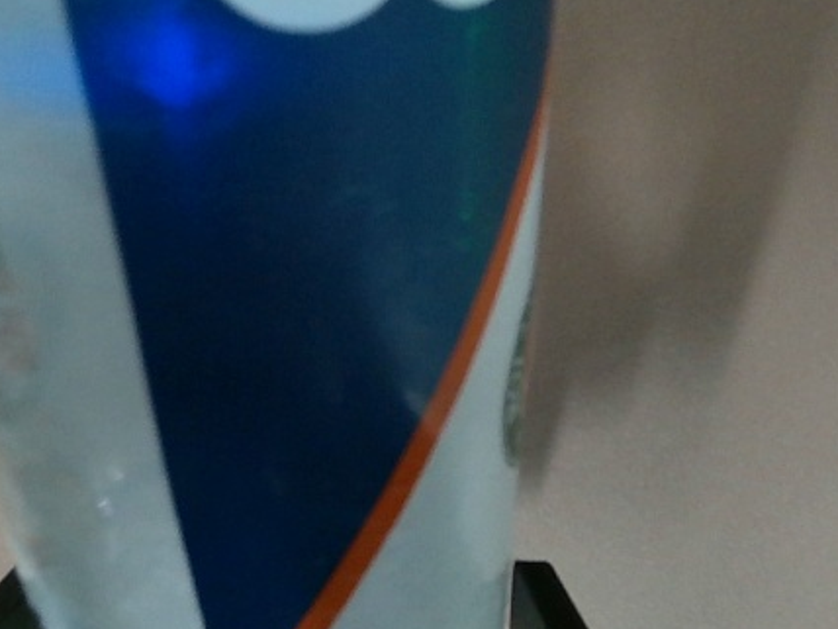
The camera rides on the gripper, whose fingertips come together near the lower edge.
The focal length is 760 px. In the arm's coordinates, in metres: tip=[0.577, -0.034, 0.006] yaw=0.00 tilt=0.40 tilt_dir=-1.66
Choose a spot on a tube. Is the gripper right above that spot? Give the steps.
Tube: pixel (188, 106)
Going straight down, the gripper lands at: (294, 552)
Error right in the image ≈ 0.003 m
Error up in the image ≈ 0.120 m
Image right, in the arm's axes = (cos(yaw), sin(yaw)) = (cos(0.00), sin(0.00)) = (1.000, 0.000)
Image up, in the arm's axes = (-sin(yaw), cos(yaw)) = (0.000, 1.000)
Move = error right × image right + error up × image up = 0.003 × (1.000, 0.000) + 0.120 × (0.000, 1.000) = (0.003, 0.120) m
Target = tip + move = (0.577, -0.034) + (0.003, 0.120) = (0.580, 0.086) m
Length of the move = √(0.003² + 0.120²) = 0.120 m
Lined up (within 0.02 m)? 0.120 ≥ 0.02, so no
